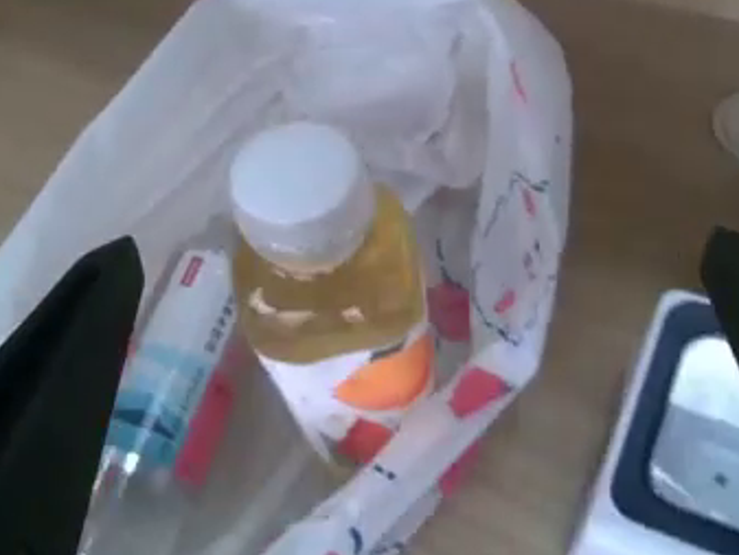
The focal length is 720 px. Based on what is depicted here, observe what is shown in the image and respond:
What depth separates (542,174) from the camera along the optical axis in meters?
0.303

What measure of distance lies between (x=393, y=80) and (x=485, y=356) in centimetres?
17.5

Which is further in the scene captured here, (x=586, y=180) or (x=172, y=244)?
(x=586, y=180)

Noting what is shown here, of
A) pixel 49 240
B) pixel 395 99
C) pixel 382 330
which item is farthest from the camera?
pixel 395 99

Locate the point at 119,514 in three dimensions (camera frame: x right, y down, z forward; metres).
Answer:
(-0.106, 0.100, 0.302)

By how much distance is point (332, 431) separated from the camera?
0.914 ft

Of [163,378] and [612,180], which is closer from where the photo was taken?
[163,378]

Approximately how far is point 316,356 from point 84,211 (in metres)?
0.131

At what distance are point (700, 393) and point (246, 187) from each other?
19.0 centimetres

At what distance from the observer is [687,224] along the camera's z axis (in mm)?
406

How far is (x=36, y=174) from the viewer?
0.487m

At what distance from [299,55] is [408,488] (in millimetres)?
233

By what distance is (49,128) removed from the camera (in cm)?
51.4

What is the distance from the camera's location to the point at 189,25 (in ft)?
1.149

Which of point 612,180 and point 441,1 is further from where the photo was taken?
point 612,180

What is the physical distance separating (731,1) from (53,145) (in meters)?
0.457

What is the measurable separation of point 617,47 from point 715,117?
91 millimetres

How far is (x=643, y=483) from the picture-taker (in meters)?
0.262

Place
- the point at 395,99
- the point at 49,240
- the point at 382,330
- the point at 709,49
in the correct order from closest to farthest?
the point at 382,330 < the point at 49,240 < the point at 395,99 < the point at 709,49

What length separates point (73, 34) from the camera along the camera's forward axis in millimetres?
582

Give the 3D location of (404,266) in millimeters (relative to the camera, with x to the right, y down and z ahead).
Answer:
(11, -4, 227)

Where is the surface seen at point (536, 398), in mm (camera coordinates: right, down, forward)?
(81, 58, 350)

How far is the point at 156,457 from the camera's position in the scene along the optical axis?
11.74 inches
